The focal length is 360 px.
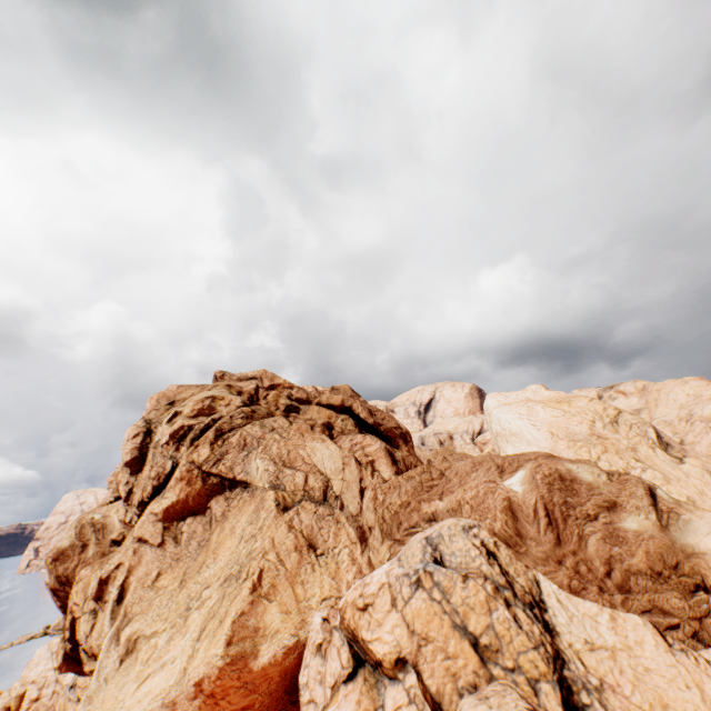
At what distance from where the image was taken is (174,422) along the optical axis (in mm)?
30312

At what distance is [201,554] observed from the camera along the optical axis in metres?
24.9

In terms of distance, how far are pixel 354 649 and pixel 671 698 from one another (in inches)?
567

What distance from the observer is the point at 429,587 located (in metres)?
19.0

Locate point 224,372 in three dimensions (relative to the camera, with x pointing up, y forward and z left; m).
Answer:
(-1.91, 39.38, 14.46)

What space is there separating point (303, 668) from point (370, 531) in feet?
31.9

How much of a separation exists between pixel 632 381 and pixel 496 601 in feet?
271

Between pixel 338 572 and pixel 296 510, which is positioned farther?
pixel 296 510

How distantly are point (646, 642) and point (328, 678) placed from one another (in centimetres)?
1601

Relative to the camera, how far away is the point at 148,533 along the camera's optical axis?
25391 mm

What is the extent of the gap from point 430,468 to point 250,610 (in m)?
17.6

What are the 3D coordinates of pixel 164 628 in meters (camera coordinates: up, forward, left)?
(-16.12, 21.02, 11.26)

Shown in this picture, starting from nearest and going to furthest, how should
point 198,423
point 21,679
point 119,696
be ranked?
point 119,696 < point 198,423 < point 21,679

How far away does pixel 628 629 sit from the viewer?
18.2 m

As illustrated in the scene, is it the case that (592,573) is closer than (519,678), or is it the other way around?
(519,678)

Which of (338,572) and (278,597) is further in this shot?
(338,572)

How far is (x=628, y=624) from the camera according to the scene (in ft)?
60.2

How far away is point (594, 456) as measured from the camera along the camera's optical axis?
29188 millimetres

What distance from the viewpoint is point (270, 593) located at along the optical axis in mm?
21875

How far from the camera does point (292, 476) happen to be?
28.5 meters

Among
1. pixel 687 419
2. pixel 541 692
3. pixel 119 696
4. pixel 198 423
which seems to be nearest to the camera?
pixel 541 692

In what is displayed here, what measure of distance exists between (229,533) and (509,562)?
60.3 ft

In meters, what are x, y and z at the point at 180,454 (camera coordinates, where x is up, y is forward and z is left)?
(-8.05, 28.77, 14.16)
